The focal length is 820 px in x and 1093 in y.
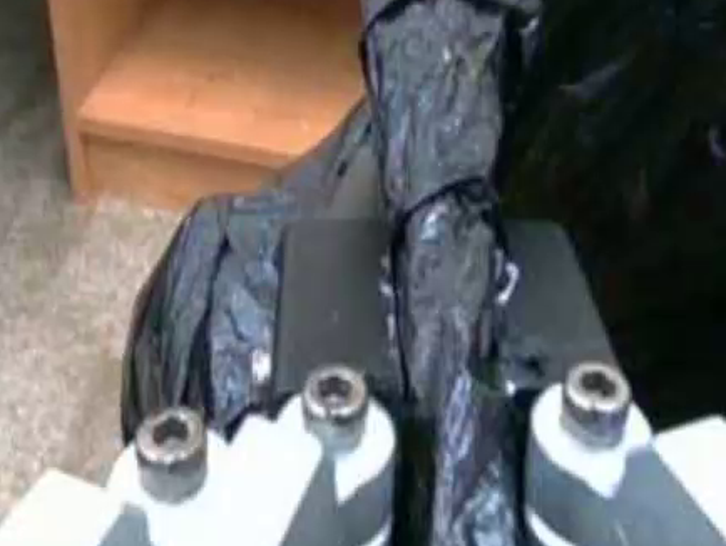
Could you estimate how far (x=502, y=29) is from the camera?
10.8 centimetres

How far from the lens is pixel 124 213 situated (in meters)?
0.711

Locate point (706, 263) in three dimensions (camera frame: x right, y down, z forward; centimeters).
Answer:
(8.3, -0.2, 20.0)

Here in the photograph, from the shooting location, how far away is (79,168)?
70.3 centimetres

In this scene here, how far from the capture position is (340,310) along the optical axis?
0.108 m

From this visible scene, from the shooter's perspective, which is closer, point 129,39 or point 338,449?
point 338,449

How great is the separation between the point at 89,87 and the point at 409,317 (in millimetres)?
647

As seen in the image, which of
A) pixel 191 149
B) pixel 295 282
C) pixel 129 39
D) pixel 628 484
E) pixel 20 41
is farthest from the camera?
pixel 20 41

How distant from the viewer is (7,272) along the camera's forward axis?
66.1 centimetres

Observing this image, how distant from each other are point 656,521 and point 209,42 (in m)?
0.725

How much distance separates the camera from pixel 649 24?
0.163 meters

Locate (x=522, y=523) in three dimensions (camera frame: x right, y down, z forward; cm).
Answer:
(1.8, 2.2, 9.7)

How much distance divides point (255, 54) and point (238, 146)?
0.372 feet

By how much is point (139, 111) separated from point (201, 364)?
0.590 meters

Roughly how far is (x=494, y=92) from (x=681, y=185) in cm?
9.9

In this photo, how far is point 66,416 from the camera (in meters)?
0.575

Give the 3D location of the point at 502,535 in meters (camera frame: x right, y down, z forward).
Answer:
(0.016, 0.022, 0.094)

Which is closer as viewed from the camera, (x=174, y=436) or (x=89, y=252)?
(x=174, y=436)

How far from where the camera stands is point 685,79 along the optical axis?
0.175 meters

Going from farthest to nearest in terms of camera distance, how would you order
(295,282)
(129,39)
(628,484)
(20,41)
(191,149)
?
(20,41), (129,39), (191,149), (295,282), (628,484)

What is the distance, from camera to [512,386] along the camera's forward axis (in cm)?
9.8

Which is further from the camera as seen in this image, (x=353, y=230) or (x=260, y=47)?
(x=260, y=47)
